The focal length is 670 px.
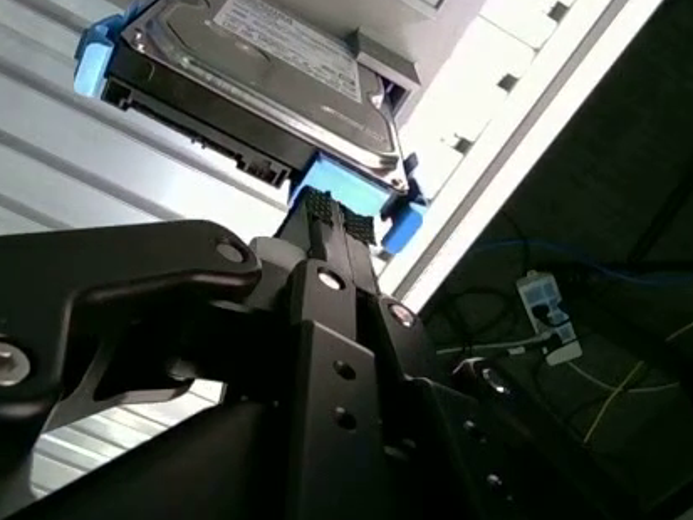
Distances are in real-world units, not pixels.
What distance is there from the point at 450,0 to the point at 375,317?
0.770 feet

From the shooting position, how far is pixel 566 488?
103 mm

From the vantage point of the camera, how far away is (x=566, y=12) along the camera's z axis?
33.9 cm

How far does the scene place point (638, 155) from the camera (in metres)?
1.25

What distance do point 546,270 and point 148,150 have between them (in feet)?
3.68

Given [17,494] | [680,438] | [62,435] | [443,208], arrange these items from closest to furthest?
[17,494] → [443,208] → [62,435] → [680,438]

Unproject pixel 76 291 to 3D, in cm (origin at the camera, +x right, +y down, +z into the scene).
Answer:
(-3.5, 0.4, 8.3)

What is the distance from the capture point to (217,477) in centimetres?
7.4

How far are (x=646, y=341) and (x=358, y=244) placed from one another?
4.670ft

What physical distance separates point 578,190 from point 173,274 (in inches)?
50.13

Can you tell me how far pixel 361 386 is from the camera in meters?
0.09

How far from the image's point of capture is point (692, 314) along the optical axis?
1413 mm

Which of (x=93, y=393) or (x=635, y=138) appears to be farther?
(x=635, y=138)

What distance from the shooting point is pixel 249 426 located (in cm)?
8.5

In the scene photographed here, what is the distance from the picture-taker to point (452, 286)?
1381 millimetres

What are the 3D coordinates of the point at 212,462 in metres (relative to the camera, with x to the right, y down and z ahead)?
(-0.016, 0.024, 0.076)

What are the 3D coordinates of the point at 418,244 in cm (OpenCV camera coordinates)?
(4.2, -0.9, 40.3)

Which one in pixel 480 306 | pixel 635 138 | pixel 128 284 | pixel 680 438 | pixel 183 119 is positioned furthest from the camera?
pixel 680 438

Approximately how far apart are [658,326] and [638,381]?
148 mm

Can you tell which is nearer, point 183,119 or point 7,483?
point 7,483

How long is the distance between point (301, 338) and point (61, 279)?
3.4 centimetres

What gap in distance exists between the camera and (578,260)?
1346 mm

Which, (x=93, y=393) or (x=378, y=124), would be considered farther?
(x=378, y=124)
